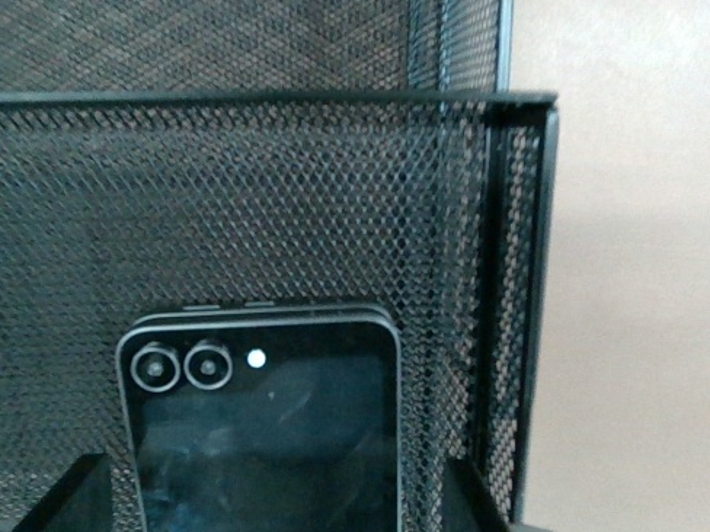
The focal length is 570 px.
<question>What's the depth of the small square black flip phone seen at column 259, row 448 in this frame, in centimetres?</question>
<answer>14.8 centimetres</answer>
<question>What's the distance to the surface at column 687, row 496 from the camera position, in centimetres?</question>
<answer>34.9 centimetres</answer>
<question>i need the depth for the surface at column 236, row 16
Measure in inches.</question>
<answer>9.9 inches</answer>
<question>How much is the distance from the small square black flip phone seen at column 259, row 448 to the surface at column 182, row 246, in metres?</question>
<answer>0.149 metres</answer>
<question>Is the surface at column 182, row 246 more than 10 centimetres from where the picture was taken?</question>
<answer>Yes</answer>
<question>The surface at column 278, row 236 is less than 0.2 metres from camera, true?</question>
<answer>No</answer>
